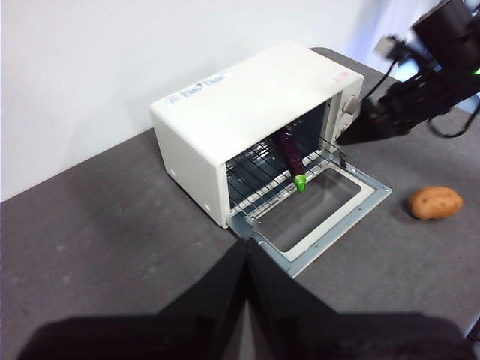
Input: How wide do my fingers need to spread to hold the brown-orange potato, in meters? Tell me briefly.
Output: Best guess: 0.063 meters.
Input: What's the distance from my viewpoint to the brown-orange potato, in meters? Tell me briefly.
Output: 0.637 meters or so.
